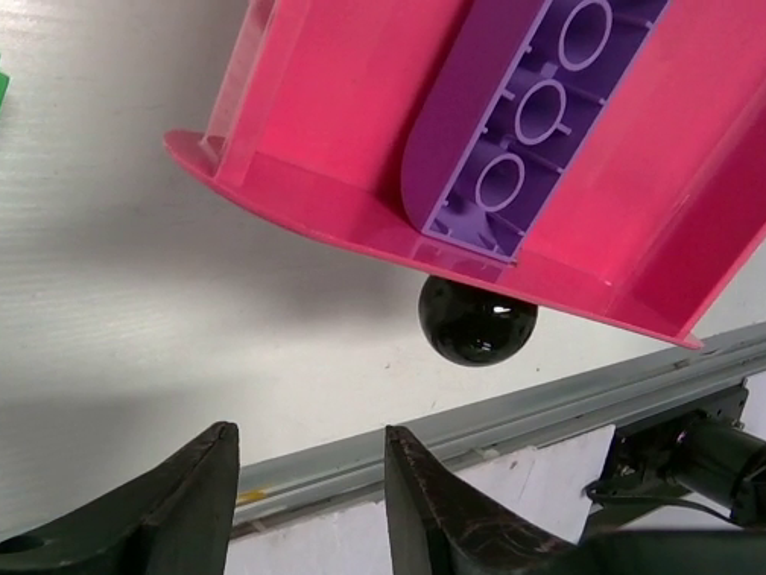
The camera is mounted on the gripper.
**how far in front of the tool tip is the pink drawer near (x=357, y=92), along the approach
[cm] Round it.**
5

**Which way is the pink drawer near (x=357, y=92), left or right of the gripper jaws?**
right

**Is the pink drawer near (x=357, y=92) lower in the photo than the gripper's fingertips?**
no

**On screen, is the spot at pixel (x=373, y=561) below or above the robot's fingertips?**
below

